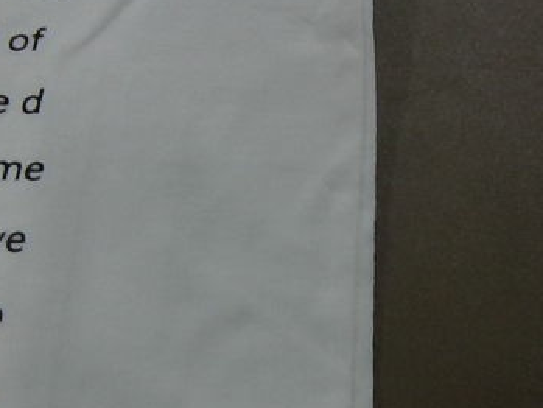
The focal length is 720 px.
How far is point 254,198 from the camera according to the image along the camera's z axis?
0.713ft

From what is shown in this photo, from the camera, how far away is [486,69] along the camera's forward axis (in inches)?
8.84

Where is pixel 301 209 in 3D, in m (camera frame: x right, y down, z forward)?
(0.009, 0.002, 0.214)

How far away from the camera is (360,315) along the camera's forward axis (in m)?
0.202

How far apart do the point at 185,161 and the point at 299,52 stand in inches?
1.97

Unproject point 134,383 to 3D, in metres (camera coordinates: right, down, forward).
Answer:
(-0.037, 0.050, 0.204)

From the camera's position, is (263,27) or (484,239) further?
(263,27)

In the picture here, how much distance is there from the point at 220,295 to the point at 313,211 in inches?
1.43

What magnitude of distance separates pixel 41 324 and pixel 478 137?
0.140 m

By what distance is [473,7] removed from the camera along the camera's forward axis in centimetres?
23.3

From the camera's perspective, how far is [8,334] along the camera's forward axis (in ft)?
0.701

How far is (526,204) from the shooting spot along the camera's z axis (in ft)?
0.682

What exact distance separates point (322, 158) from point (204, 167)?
0.118ft

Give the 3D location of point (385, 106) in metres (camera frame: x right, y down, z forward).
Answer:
(0.036, -0.031, 0.225)

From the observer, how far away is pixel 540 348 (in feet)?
0.635

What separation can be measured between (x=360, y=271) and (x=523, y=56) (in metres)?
0.089

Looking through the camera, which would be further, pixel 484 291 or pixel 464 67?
pixel 464 67

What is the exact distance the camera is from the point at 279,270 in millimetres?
209

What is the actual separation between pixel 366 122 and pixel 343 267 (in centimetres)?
4.6

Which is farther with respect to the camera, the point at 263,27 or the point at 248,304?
the point at 263,27

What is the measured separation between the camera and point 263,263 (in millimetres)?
210
